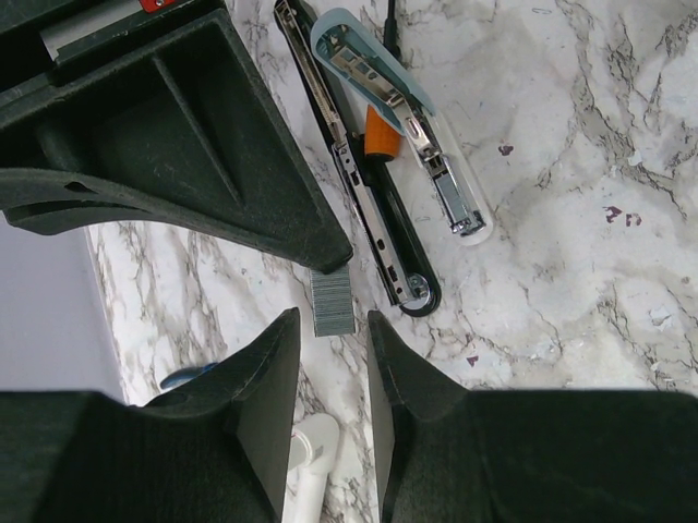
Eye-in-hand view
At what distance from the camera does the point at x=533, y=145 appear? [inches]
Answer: Around 11.1 inches
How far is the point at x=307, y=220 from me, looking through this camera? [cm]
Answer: Around 13.0 centimetres
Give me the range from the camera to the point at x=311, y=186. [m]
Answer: Around 0.130 metres
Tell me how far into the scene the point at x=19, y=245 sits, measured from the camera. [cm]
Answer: Around 56.4 centimetres
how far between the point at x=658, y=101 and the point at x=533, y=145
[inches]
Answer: Around 2.7 inches
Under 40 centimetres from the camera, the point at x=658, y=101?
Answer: Yes
